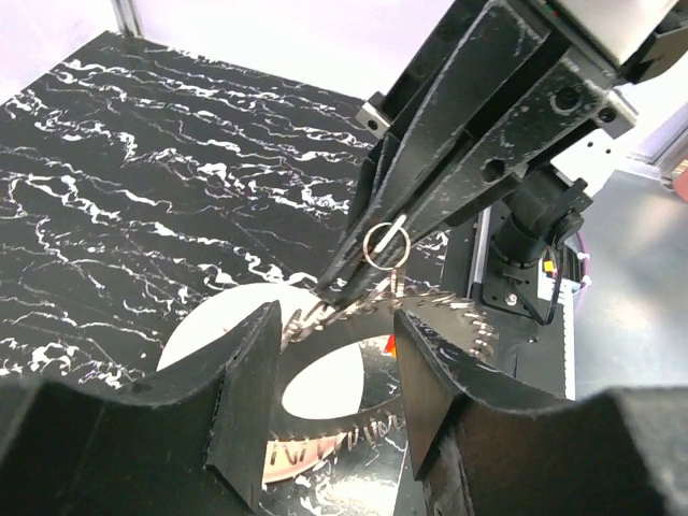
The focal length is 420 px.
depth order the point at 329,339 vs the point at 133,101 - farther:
The point at 133,101
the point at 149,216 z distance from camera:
54.3 centimeters
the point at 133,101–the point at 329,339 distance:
66.5 centimeters
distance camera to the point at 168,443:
5.3 centimeters
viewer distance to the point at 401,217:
16.1 centimeters
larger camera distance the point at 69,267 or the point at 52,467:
The point at 69,267
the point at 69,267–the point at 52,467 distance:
54.2 centimeters
